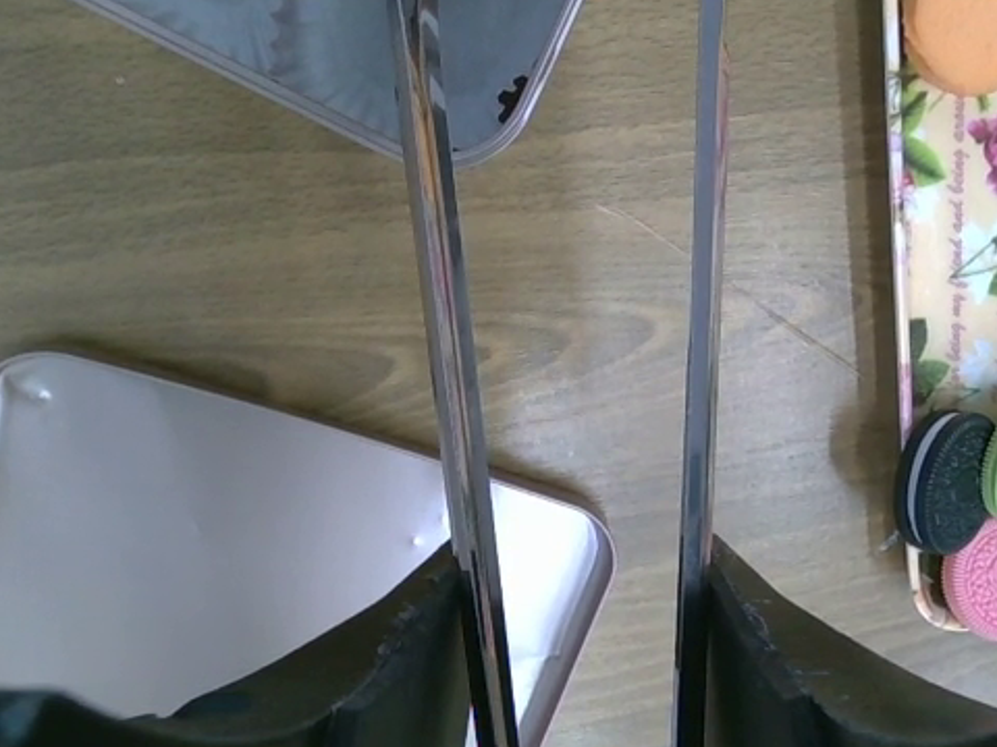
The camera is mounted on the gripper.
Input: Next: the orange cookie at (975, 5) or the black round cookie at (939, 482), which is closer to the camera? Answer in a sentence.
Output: In this photo, of the orange cookie at (975, 5) and the black round cookie at (939, 482), the one closer to the camera is the orange cookie.
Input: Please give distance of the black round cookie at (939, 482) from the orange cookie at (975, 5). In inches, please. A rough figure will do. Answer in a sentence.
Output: Going straight from the black round cookie at (939, 482) to the orange cookie at (975, 5) covers 5 in.
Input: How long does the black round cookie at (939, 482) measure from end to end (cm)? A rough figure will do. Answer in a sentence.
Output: The span of the black round cookie at (939, 482) along its longest direction is 4 cm.
